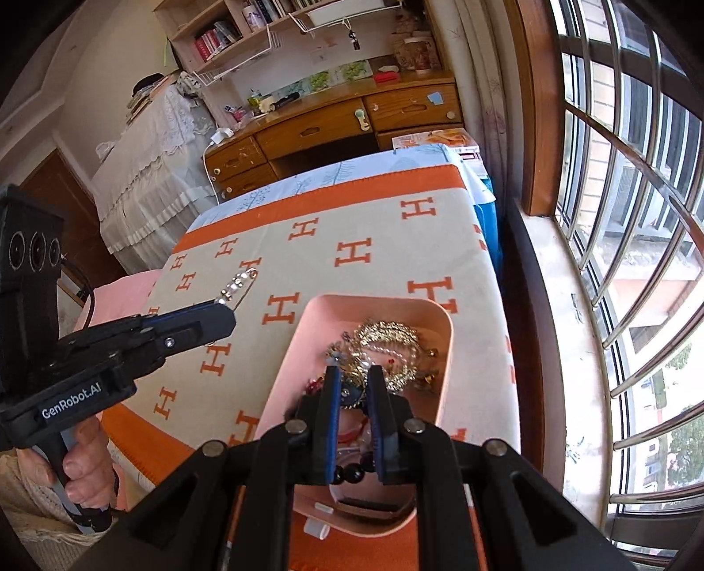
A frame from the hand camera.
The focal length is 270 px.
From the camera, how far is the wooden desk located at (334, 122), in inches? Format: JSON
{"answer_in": 35.5}
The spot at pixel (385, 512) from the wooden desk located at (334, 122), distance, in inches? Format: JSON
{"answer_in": 43.3}
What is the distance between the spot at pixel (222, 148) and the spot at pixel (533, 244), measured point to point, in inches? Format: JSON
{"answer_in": 51.1}
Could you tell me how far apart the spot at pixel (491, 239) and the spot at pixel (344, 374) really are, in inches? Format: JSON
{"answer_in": 27.0}
